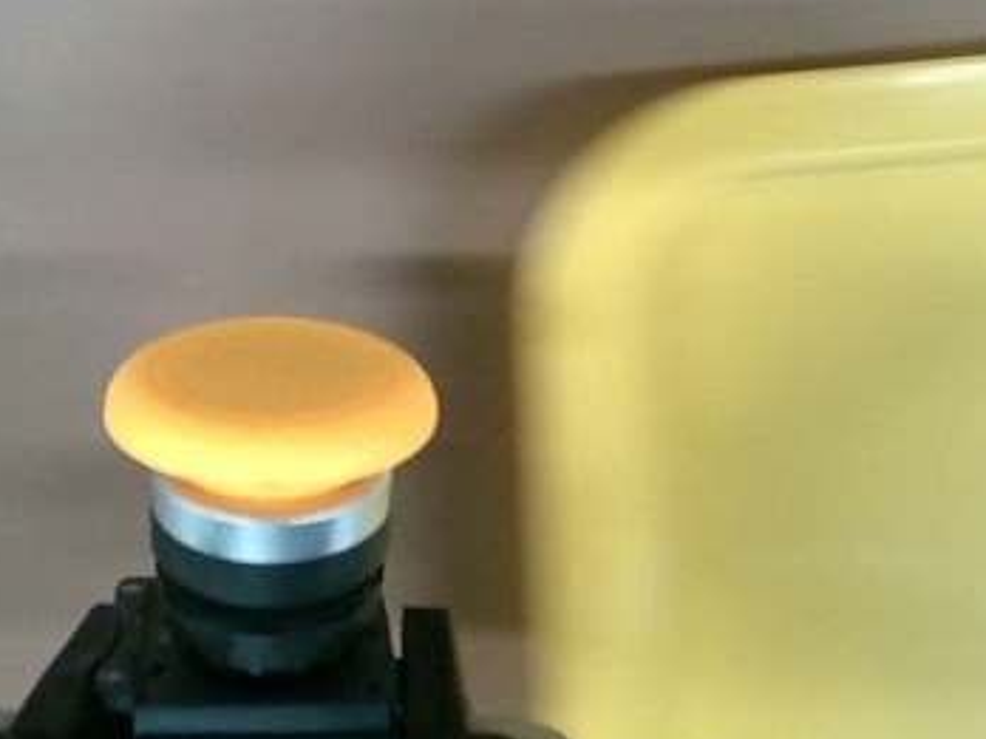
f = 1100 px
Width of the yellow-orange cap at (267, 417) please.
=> The yellow-orange cap at (267, 417): about 1.5 inches.
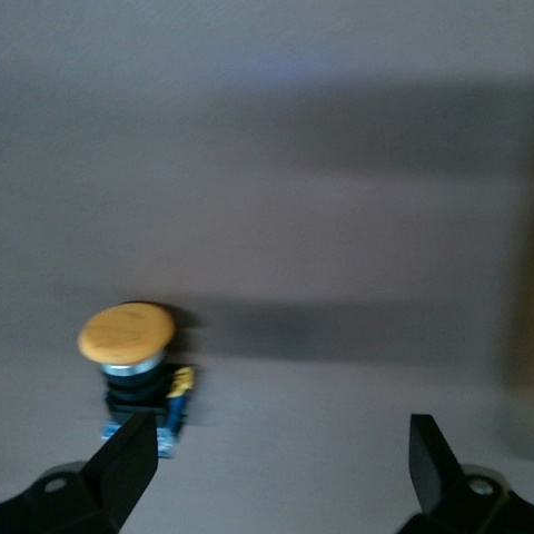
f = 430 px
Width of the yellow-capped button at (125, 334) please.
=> The yellow-capped button at (125, 334): about 1.5 inches.
